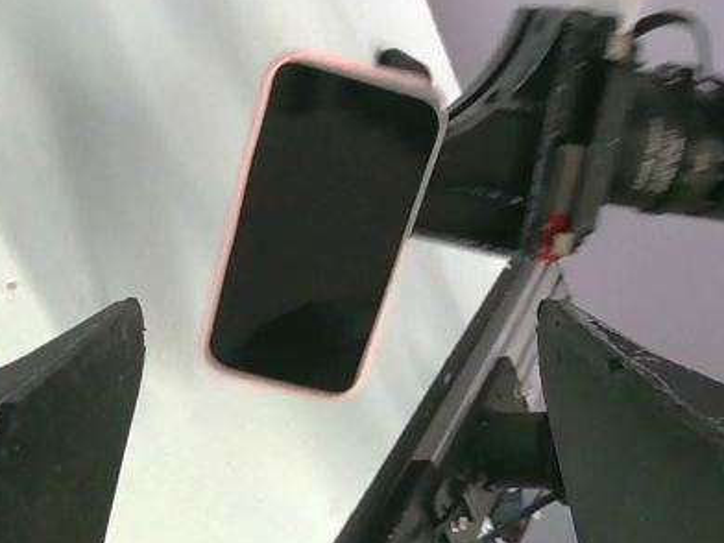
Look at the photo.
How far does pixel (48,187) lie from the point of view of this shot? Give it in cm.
33.6 cm
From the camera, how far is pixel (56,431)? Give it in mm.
105 mm
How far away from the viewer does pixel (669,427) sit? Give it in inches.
3.5 in
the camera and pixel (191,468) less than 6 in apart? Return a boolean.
false
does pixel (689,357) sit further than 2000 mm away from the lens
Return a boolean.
false
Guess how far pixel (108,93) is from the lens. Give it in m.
0.373 m
